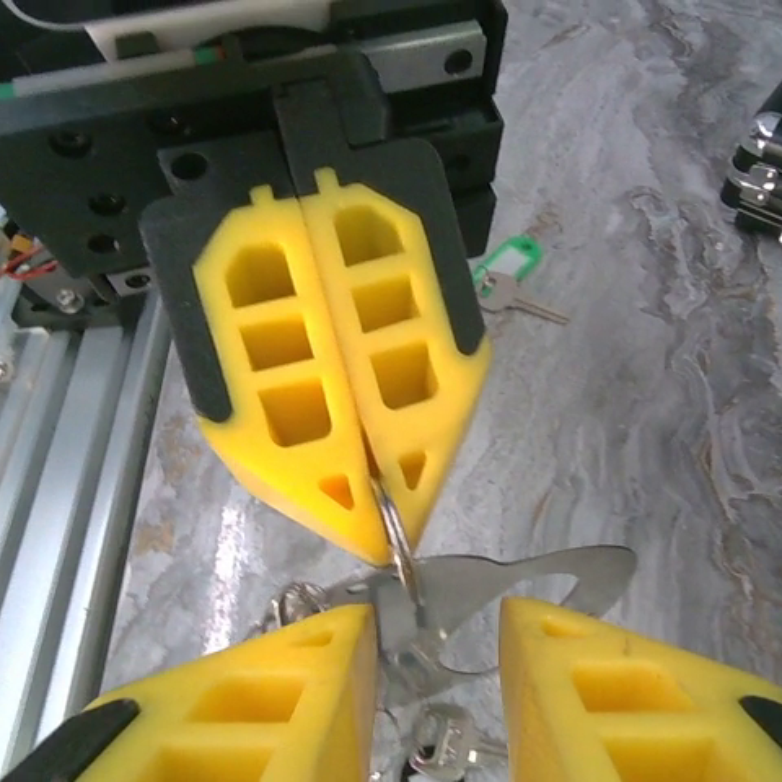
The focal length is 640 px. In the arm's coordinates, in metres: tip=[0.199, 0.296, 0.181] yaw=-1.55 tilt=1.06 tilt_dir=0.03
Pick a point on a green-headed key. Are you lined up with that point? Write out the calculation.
Green-headed key: pixel (507, 263)
Where the gripper would land if it went straight down: (450, 755)
Error right in the picture ≈ 0.040 m
Error up in the picture ≈ 0.240 m
Picture right, in the arm's axes = (cos(yaw), sin(yaw)) = (cos(-1.55), sin(-1.55)) = (0.021, -1.000)
Picture up, in the arm's axes = (-sin(yaw), cos(yaw)) = (1.000, 0.021)
Move = error right * picture right + error up * picture up = 0.040 * (0.021, -1.000) + 0.240 * (1.000, 0.021) = (0.241, -0.035) m
Target = tip + move = (0.199, 0.296) + (0.241, -0.035) = (0.440, 0.261) m
Distance to move = sqrt(0.241^2 + (-0.035)^2) = 0.244 m
Lined up (within 0.02 m)? 0.244 >= 0.02, so no
